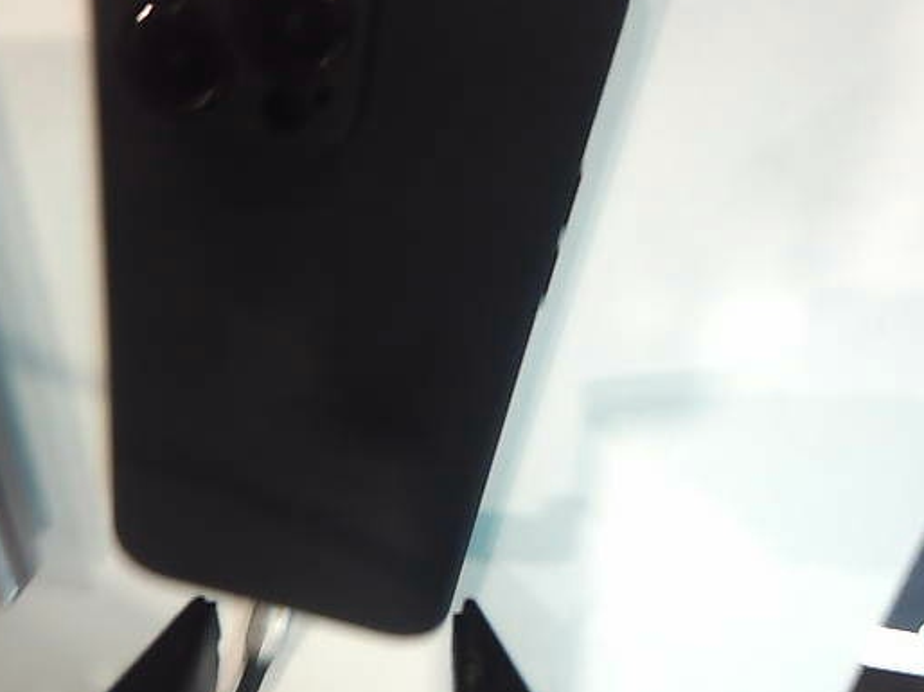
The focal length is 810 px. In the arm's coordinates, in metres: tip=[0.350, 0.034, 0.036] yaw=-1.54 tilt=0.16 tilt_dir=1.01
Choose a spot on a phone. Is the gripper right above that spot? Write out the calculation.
Phone: pixel (353, 74)
Spot straight below the gripper: (422, 360)
Offset right in the picture ~ -0.011 m
Offset up in the picture ~ 0.053 m
Picture right, in the arm's axes = (cos(yaw), sin(yaw)) = (cos(-1.54), sin(-1.54)) = (0.031, -1.000)
Picture up, in the arm's axes = (-sin(yaw), cos(yaw)) = (1.000, 0.031)
Move = offset right * picture right + offset up * picture up = -0.011 * (0.031, -1.000) + 0.053 * (1.000, 0.031) = (0.053, 0.013) m
New position = tip + move = (0.350, 0.034) + (0.053, 0.013) = (0.403, 0.047) m
Length of the move = sqrt(0.053**2 + 0.013**2) = 0.055 m
Lined up (within 0.02 m)? 0.055 >= 0.02, so no
